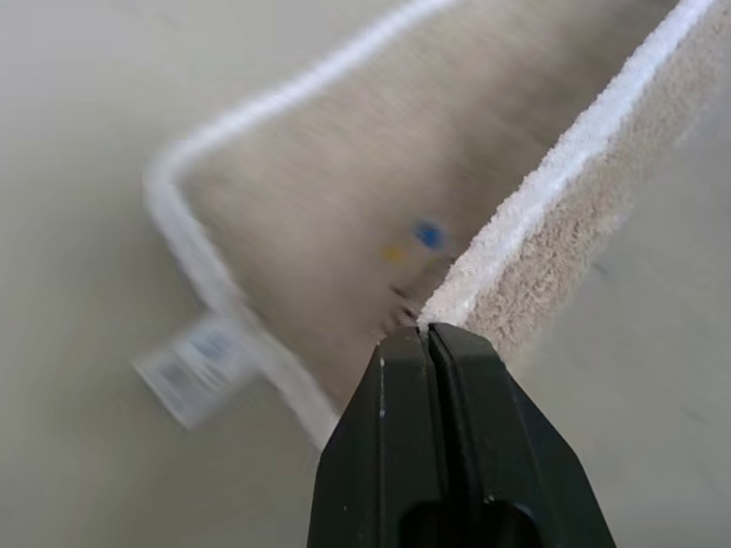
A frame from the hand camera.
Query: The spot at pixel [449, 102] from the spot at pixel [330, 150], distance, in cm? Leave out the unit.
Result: 6
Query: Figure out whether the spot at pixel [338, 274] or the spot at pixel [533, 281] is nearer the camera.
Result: spot at pixel [533, 281]
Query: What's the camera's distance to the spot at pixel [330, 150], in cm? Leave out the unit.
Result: 21
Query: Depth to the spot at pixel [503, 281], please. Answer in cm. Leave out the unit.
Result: 11
